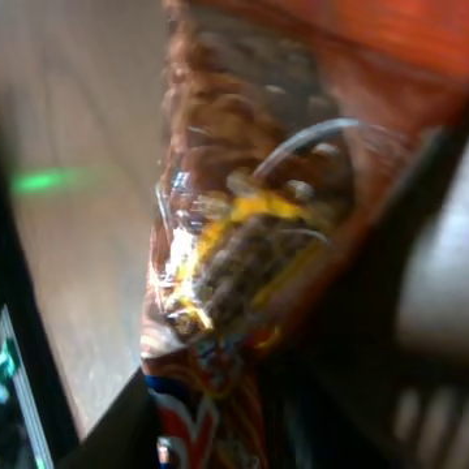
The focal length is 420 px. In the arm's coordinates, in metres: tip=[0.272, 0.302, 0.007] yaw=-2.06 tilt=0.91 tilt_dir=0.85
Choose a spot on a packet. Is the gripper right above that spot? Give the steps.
Packet: pixel (321, 86)
Spot straight below the gripper: (275, 356)
Gap right in the picture ≈ 0.015 m
Gap up in the picture ≈ 0.065 m
Picture right, in the arm's axes = (cos(yaw), sin(yaw)) = (cos(-2.06), sin(-2.06)) = (-0.470, -0.883)
Picture up, in the arm's axes = (-sin(yaw), cos(yaw)) = (0.883, -0.470)
Move = gap right × picture right + gap up × picture up = 0.015 × (-0.470, -0.883) + 0.065 × (0.883, -0.470) = (0.050, -0.044) m
Goal = tip + move = (0.272, 0.302) + (0.050, -0.044) = (0.322, 0.258) m
Length of the move = √(0.050² + (-0.044)²) = 0.067 m
Lined up (within 0.02 m)? 0.067 ≥ 0.02, so no
